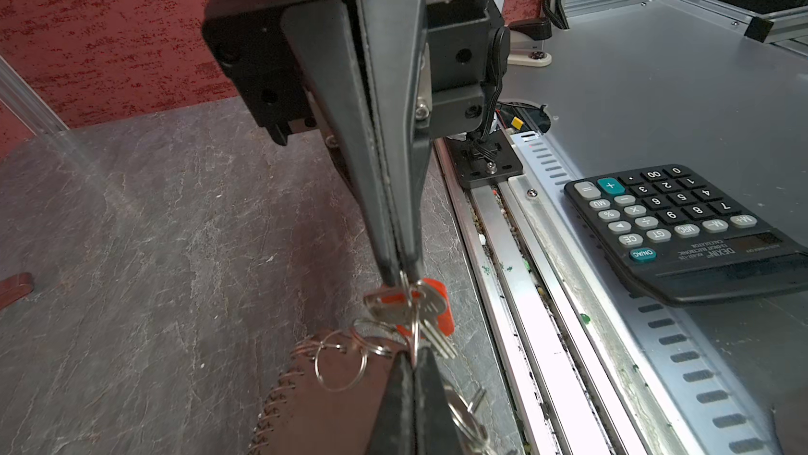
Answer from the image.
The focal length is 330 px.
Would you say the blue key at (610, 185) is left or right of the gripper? right
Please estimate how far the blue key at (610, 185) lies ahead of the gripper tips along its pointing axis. around 20.2 centimeters
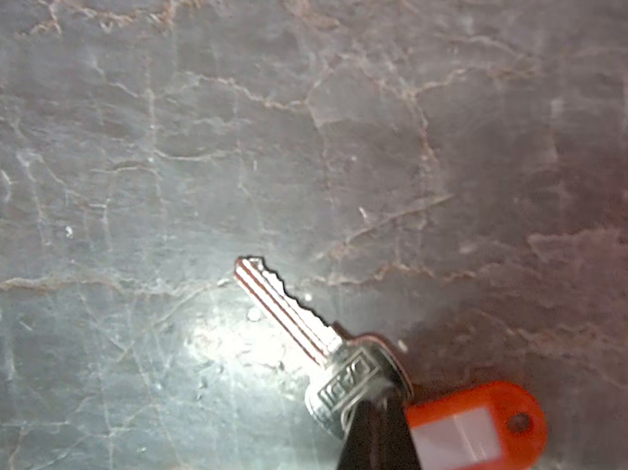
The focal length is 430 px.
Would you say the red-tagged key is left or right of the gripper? right
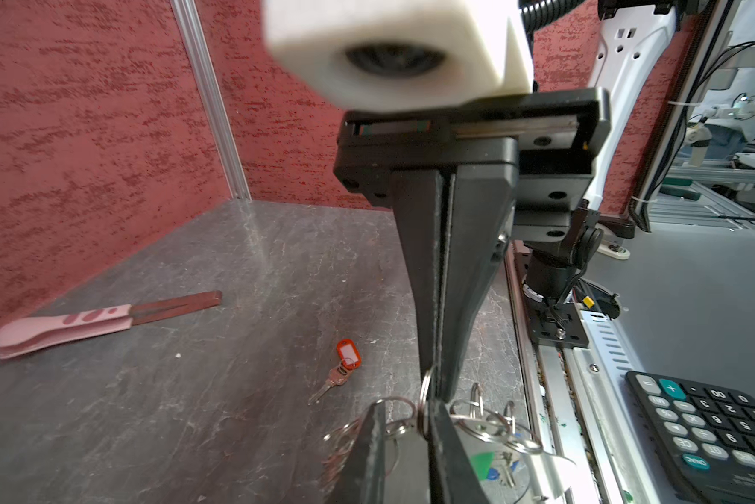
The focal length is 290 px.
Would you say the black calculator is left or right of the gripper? right
